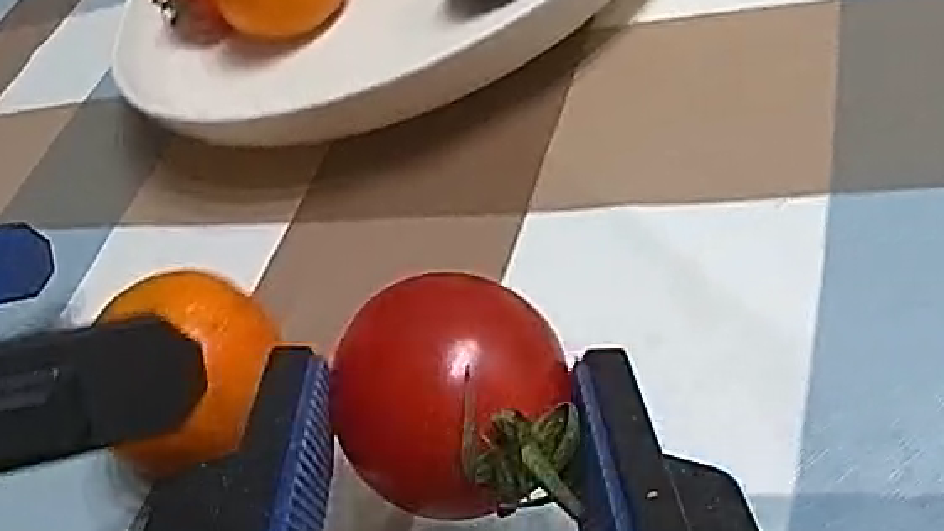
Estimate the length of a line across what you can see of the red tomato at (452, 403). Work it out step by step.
True size ≈ 3.0 cm
Opposite edges: (452, 273), (452, 520)
Apparent size = 520 − 273 = 247 px
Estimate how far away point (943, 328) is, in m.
0.159
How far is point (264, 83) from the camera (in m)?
0.308
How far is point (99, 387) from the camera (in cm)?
14.3
